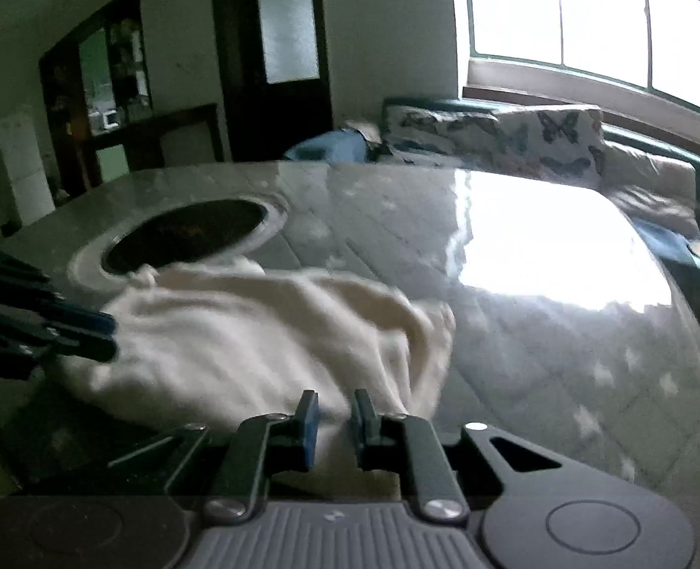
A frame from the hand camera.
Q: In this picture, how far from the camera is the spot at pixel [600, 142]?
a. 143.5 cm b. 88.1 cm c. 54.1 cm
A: a.
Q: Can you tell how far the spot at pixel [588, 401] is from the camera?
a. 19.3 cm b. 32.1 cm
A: a.
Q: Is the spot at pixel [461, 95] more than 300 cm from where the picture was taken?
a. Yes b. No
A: b.
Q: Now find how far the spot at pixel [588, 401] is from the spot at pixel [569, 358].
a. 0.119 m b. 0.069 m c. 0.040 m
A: c.
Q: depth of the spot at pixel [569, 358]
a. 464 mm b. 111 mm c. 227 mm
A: c.
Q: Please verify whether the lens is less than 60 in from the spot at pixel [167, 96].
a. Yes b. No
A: b.
